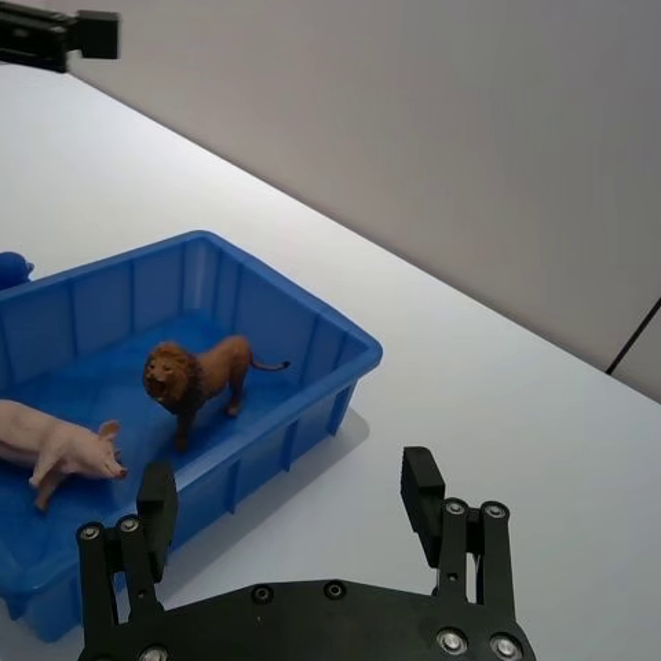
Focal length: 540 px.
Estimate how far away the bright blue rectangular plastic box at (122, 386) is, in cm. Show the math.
Physical size ≈ 18.0 cm
Endpoints: (43, 278), (218, 517)
Size in the image = √((218 − 43)² + (517 − 278)²) = 296 px
Distance from the camera = focal length × physical size / size in the image = 540 × 18.0 / 296 = 32.8 cm
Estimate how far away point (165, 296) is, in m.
0.42
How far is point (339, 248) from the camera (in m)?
0.58
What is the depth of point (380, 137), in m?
0.56
